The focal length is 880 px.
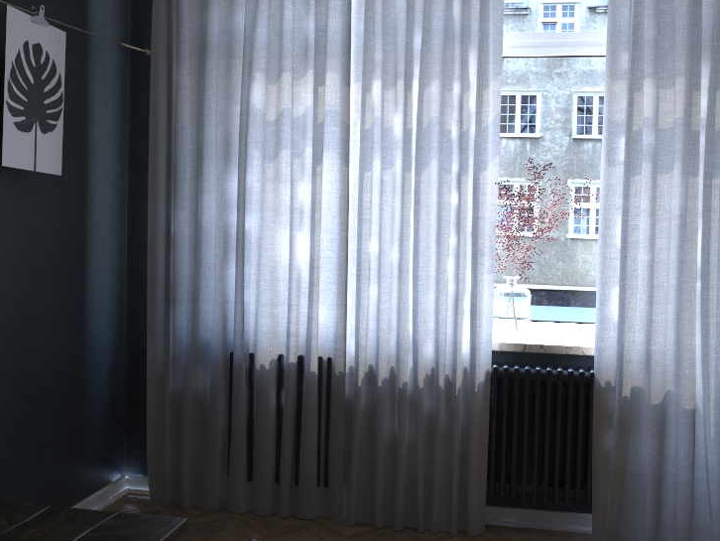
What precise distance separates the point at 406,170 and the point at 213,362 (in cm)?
125

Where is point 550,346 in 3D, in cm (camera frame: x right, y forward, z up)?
(84, 390, -34)

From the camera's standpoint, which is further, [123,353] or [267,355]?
[123,353]

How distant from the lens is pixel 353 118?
12.7ft

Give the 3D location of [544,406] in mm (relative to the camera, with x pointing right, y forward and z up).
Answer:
(810, 3857, -594)

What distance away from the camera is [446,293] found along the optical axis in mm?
3810

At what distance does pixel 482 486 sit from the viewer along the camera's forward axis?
3866 mm

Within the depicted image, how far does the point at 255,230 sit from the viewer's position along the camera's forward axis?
4037mm

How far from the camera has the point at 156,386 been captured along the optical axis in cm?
412

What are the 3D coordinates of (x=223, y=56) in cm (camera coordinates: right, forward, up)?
(-62, 398, 97)

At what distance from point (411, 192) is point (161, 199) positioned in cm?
118

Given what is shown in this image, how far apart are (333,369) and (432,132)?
3.76 feet

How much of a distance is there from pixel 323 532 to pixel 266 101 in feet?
6.32

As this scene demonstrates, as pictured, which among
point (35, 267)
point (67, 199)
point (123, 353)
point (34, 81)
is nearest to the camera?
point (34, 81)

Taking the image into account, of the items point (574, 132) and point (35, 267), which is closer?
point (35, 267)

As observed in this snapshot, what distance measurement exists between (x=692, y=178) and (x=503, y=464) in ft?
4.76

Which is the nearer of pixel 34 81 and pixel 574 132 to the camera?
pixel 34 81

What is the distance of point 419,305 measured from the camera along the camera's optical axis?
3830 mm

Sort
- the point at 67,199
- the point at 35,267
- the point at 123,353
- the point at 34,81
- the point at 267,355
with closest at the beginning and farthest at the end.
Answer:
1. the point at 34,81
2. the point at 35,267
3. the point at 67,199
4. the point at 267,355
5. the point at 123,353

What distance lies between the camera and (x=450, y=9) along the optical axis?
12.3 feet

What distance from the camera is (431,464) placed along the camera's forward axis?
154 inches

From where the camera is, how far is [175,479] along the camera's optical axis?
4.18 m

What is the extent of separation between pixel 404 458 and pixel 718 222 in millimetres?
1654
